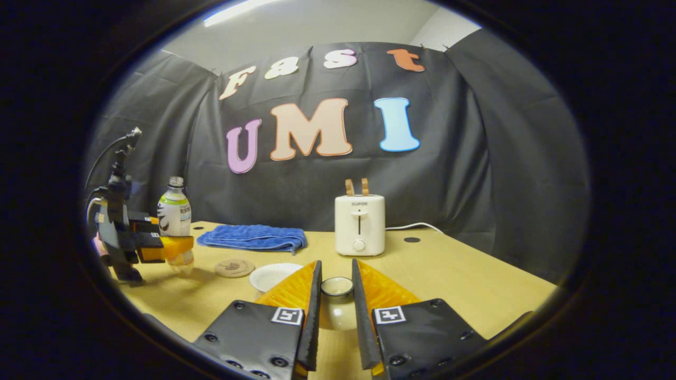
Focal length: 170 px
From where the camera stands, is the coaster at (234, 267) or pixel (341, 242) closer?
The coaster at (234, 267).

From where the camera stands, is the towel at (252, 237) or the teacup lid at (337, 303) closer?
The teacup lid.

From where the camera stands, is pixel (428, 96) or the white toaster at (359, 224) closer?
The white toaster at (359, 224).

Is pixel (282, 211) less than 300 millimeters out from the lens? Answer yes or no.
No.

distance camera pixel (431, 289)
Approximately 21.3 centimeters.

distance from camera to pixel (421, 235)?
Approximately 56.5 centimeters.

